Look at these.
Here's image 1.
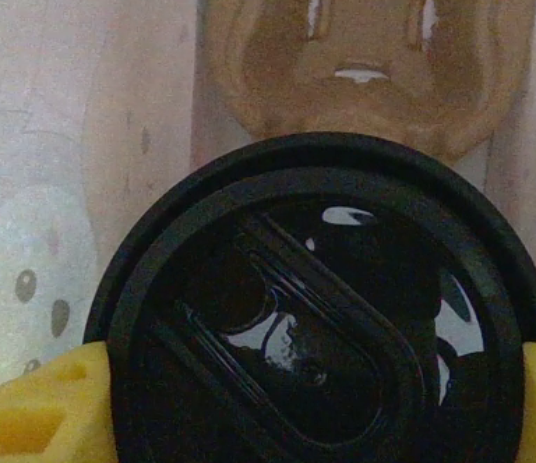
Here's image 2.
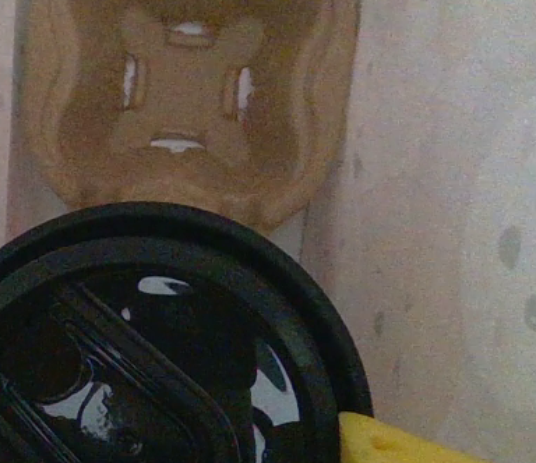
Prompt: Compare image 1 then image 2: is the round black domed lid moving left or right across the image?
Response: left

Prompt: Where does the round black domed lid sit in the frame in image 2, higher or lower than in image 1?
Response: lower

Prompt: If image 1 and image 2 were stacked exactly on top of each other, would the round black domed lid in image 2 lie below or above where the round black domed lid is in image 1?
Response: below

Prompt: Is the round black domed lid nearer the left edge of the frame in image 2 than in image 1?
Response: yes

